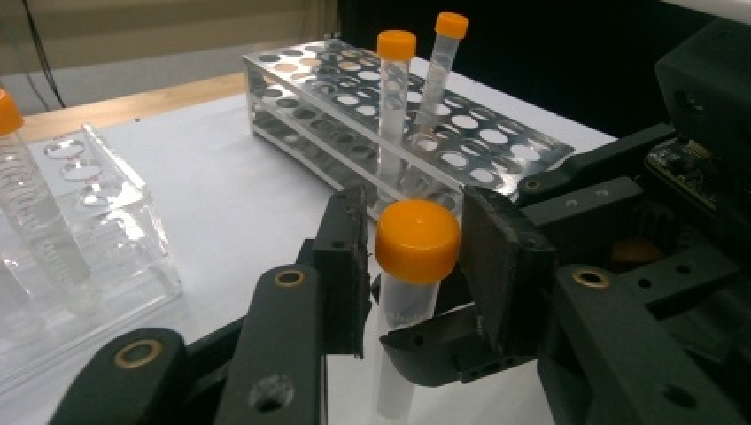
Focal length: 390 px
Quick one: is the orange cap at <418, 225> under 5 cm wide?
Yes

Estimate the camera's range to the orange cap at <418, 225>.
Looks like 4.0 in.

